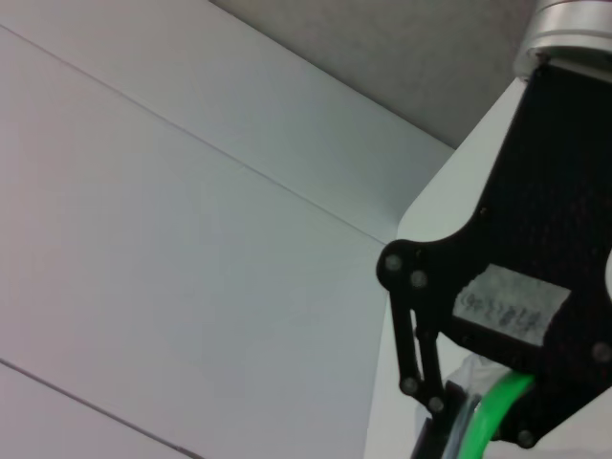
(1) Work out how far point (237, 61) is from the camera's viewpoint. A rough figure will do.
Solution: around 32 in
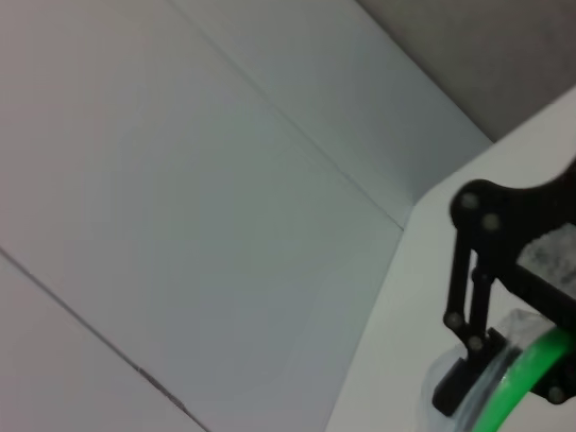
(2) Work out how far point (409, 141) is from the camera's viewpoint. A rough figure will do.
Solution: around 34 in
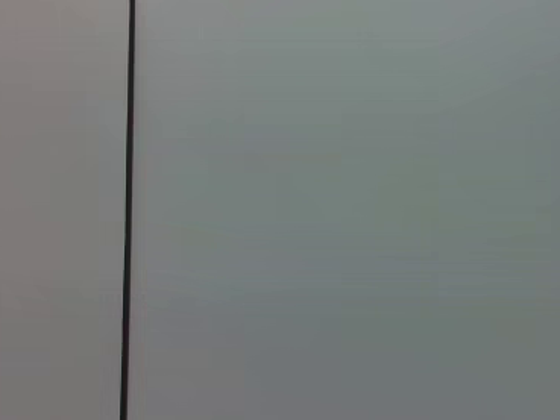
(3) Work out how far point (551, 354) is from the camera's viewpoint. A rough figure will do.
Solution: around 19 in
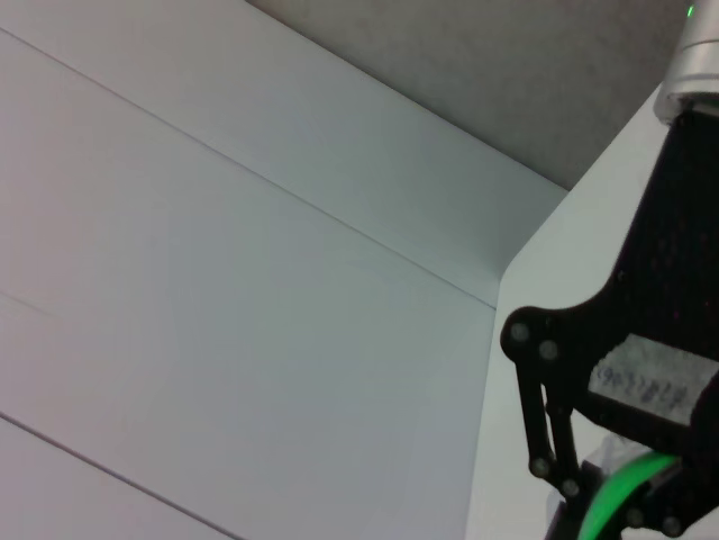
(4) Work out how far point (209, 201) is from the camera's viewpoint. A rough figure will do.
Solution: around 25 in
